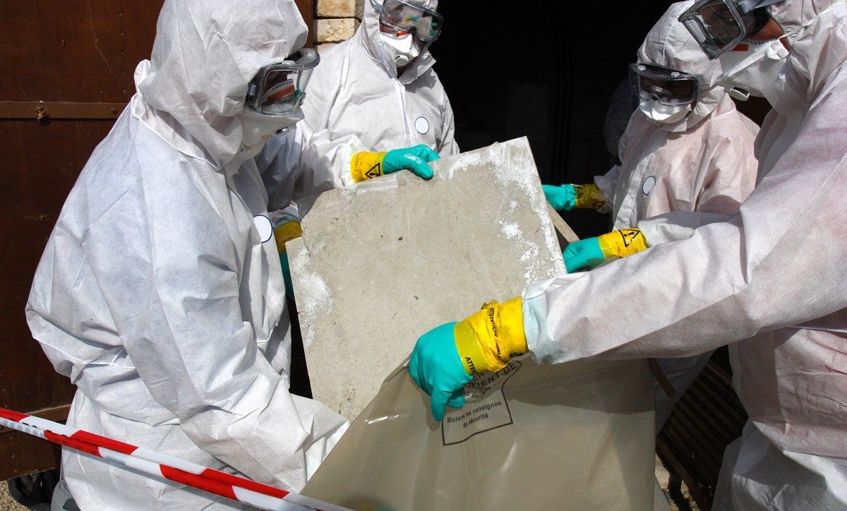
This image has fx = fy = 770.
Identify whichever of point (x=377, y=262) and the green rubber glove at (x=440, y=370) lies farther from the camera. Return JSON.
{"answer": "point (x=377, y=262)"}
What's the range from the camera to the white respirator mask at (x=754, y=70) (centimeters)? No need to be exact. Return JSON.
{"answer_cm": 108}
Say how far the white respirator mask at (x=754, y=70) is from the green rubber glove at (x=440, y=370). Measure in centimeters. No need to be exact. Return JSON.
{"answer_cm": 61}
